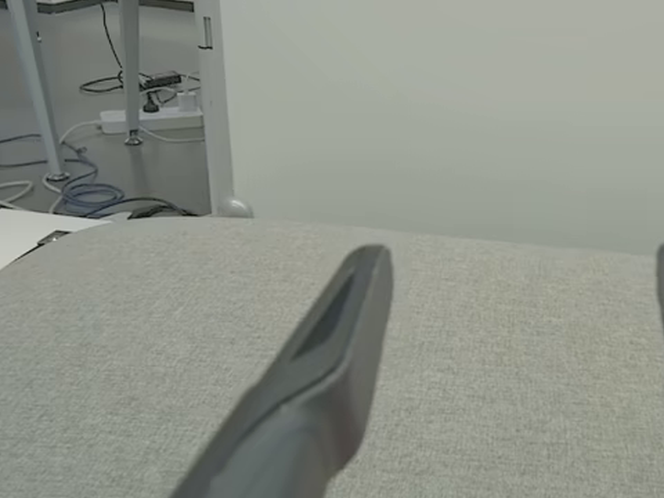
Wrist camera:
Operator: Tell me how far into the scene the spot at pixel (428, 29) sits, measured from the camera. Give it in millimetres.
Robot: Approx. 688 millimetres.
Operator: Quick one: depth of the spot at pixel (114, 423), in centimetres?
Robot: Approx. 35.5 centimetres.
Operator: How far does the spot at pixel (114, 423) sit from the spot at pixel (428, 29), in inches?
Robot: Approx. 19.5 inches.
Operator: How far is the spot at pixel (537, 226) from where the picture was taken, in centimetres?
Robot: Approx. 74.3 centimetres.
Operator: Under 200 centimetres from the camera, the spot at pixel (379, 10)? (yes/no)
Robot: Yes.
